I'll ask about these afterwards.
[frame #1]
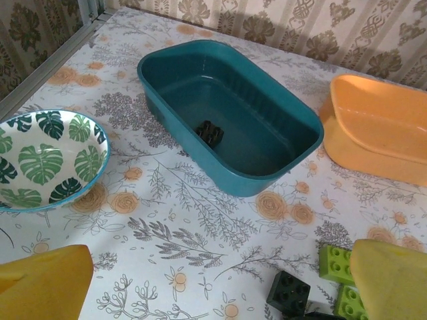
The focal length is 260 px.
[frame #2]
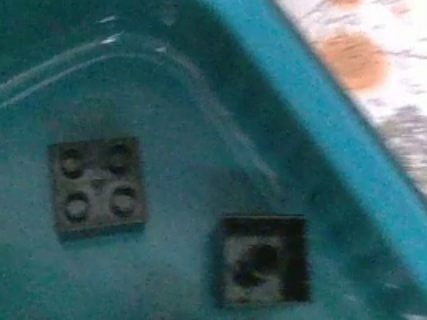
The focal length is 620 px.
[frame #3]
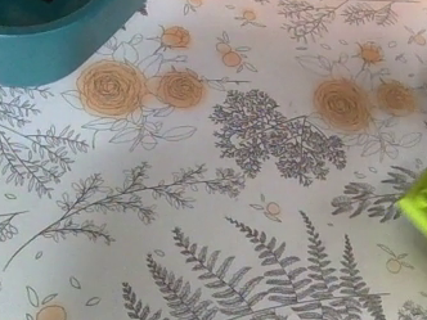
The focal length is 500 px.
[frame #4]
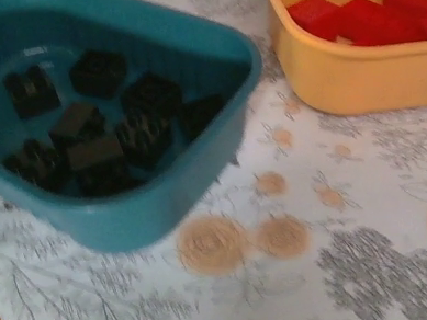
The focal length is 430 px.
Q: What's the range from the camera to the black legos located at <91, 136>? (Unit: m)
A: 0.272 metres.
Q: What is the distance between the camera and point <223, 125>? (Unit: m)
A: 0.219 metres.
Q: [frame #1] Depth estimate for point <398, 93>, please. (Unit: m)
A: 0.429 metres.
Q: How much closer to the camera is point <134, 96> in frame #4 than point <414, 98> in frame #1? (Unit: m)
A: 0.129 metres.
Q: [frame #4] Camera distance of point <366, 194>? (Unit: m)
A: 0.265 metres.
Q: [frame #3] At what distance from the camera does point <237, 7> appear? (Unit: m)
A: 0.343 metres.
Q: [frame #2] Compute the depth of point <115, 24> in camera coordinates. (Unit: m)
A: 0.249 metres.
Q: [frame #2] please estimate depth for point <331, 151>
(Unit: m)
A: 0.213 metres.
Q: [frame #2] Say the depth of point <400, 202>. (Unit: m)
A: 0.197 metres.
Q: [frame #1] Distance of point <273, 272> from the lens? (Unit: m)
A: 0.278 metres.
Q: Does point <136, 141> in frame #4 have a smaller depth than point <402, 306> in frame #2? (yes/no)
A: No.
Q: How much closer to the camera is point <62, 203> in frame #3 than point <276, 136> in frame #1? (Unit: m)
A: 0.134 metres.
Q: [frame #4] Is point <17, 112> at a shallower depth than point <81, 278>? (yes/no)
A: No.
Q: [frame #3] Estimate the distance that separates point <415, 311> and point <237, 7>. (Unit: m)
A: 0.219 metres.
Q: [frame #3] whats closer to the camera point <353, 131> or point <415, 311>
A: Point <415, 311>.
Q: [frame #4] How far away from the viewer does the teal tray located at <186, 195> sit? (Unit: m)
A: 0.231 metres.
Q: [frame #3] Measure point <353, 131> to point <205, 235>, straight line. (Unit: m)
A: 0.120 metres.
